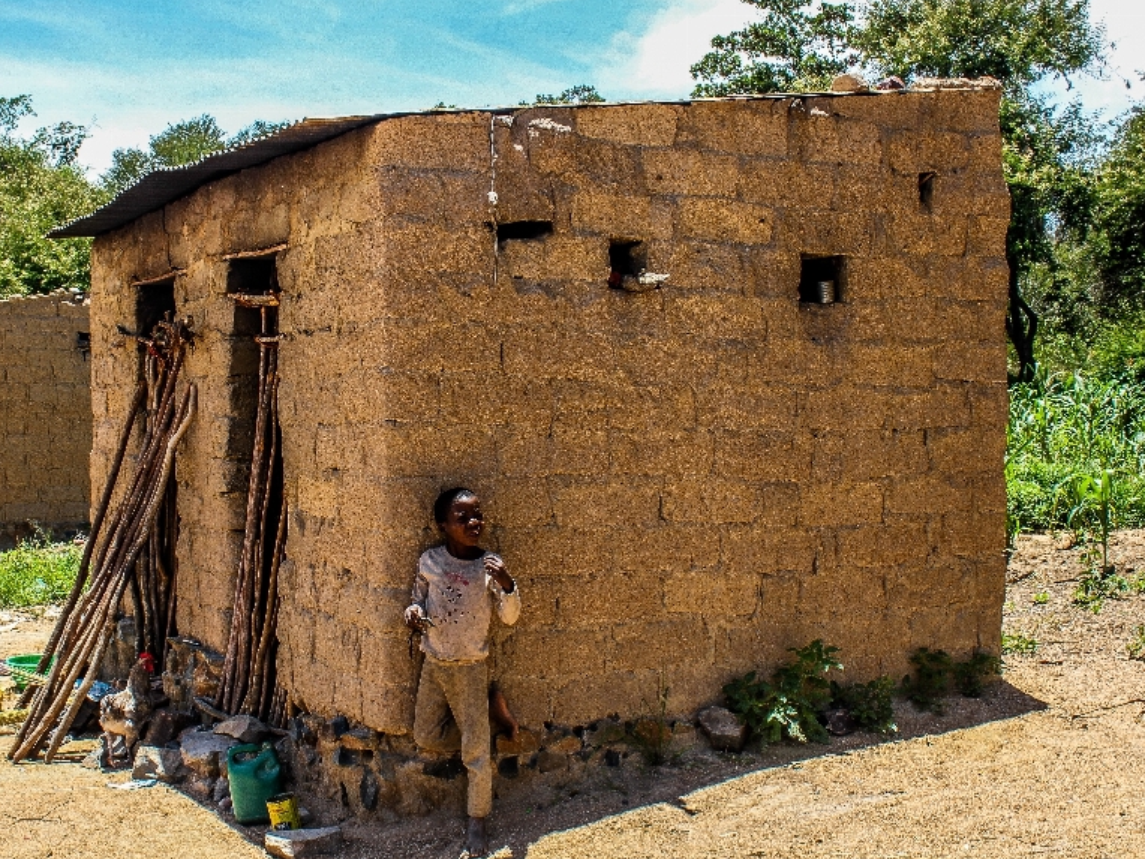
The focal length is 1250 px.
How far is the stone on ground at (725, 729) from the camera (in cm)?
547.7
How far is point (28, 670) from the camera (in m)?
8.508
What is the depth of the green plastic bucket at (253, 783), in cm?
555.1
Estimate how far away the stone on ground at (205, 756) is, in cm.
601.2
